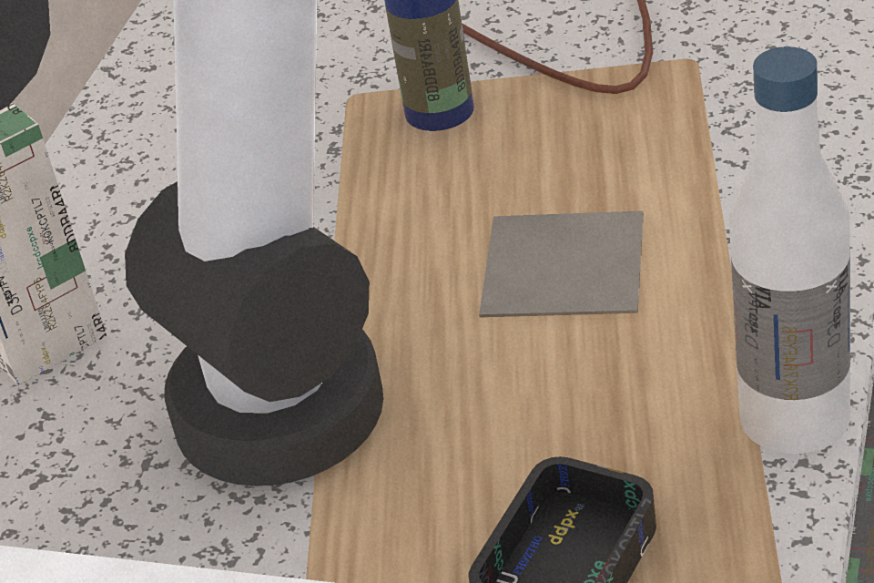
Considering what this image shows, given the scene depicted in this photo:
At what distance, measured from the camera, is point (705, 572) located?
3.299 ft

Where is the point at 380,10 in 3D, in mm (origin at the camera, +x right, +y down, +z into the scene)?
(-42, -209, 1465)

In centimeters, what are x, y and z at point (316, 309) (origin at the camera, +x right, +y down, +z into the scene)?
(-6.4, 0.9, 104.8)

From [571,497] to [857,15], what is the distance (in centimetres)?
49.3

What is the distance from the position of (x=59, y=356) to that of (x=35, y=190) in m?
0.118

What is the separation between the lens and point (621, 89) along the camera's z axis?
1337 millimetres

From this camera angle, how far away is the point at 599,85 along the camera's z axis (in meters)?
1.341

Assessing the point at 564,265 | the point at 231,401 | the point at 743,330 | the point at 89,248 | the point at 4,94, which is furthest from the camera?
the point at 89,248

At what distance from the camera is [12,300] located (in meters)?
1.159

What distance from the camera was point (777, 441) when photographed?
1.058 m

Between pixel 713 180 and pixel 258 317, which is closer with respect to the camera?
pixel 258 317

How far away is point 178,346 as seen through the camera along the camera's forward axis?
1.200 metres

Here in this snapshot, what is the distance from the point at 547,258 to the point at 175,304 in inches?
10.40

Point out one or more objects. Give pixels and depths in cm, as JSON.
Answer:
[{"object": "tile", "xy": [564, 264], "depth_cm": 120.5}]

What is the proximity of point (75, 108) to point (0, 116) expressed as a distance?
0.296 meters

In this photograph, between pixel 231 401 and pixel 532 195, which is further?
pixel 532 195

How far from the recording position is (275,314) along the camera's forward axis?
1.029m

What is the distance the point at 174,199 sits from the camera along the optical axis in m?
1.068
